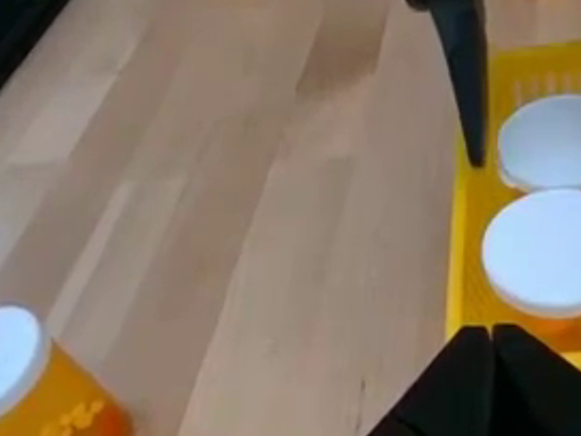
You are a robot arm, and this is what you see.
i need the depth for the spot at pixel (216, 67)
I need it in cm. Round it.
45 centimetres
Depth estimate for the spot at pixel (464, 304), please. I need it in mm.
212 millimetres
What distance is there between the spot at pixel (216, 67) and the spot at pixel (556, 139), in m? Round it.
0.27 metres
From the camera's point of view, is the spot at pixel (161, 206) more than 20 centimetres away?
Yes
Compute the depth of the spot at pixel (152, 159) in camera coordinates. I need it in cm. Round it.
41 centimetres
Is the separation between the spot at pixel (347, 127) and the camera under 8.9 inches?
No
